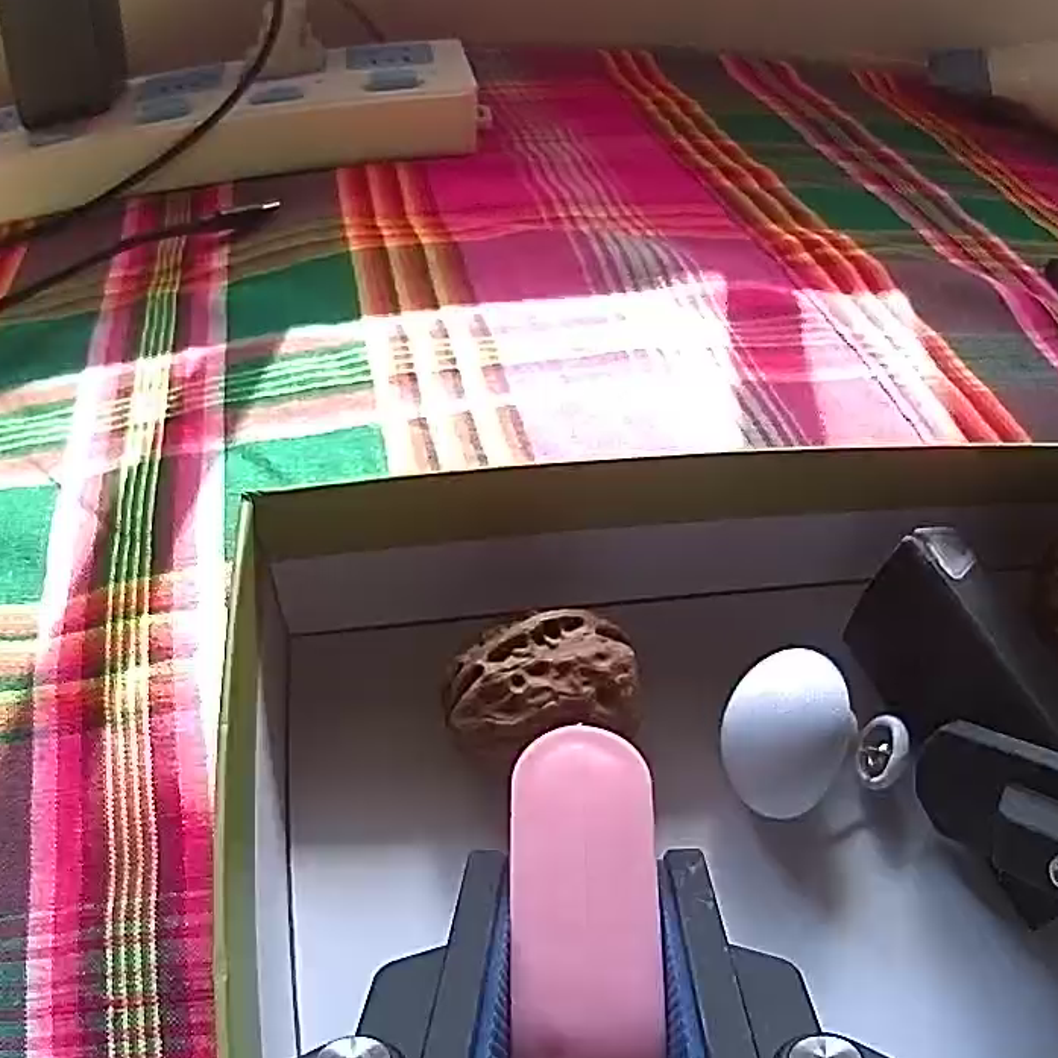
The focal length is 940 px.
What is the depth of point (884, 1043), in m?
0.124
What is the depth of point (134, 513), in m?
0.179
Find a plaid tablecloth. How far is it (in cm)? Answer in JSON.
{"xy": [585, 337], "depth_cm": 22.5}
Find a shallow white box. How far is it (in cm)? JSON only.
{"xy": [735, 497], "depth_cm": 15.5}
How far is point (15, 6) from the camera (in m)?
0.222
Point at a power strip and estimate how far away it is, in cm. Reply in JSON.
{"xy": [157, 140], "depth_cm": 26.4}
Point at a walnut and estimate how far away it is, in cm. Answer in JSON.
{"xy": [542, 670], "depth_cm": 13.3}
